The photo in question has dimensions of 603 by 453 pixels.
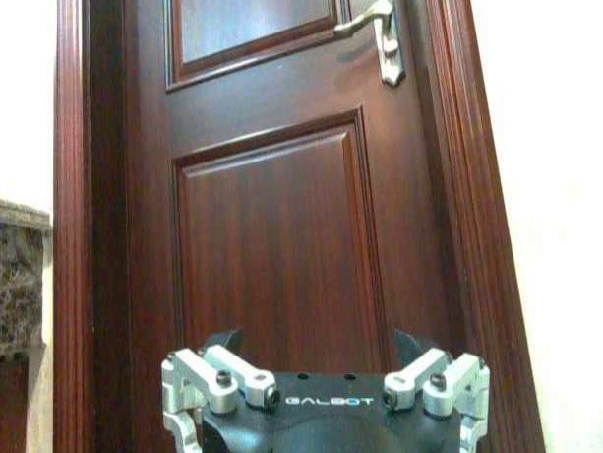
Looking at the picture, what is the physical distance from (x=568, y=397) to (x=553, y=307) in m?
0.10

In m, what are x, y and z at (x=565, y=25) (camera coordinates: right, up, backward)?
(0.426, 0.244, -0.515)

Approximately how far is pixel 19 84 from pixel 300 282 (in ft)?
2.47

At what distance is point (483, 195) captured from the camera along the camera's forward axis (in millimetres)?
498

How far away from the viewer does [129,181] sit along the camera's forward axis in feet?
2.56

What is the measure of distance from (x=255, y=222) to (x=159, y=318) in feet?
0.90

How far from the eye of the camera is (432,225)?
2.002 feet

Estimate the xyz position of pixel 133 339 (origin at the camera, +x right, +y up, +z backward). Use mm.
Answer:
(-384, -193, -729)

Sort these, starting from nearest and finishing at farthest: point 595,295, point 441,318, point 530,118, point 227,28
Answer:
1. point 595,295
2. point 530,118
3. point 441,318
4. point 227,28

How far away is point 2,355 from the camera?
0.59 metres

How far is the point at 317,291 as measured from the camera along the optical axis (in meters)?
0.66

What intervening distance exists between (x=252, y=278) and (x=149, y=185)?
1.027 ft

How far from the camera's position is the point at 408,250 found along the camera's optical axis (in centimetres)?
62.5

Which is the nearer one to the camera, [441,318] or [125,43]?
[441,318]

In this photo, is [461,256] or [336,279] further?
[336,279]

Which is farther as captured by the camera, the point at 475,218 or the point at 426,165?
the point at 426,165

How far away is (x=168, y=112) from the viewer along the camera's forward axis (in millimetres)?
784

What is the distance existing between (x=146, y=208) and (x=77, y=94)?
0.23 m

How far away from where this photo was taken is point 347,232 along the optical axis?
659 millimetres

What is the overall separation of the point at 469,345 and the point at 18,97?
103.2cm

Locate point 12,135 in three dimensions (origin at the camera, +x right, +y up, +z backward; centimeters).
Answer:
(-66.4, 15.6, -73.9)

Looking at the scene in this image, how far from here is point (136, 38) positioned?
2.728 feet

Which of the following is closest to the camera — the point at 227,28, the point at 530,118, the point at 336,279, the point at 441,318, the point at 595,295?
the point at 595,295
